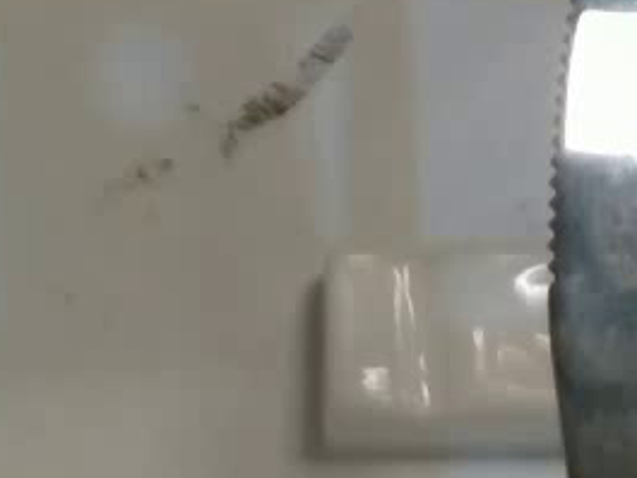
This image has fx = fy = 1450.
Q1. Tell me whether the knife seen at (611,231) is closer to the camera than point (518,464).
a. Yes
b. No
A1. a

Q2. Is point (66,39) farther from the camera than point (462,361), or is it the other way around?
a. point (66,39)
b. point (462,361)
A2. a

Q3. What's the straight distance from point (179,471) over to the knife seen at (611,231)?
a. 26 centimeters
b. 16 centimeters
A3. b

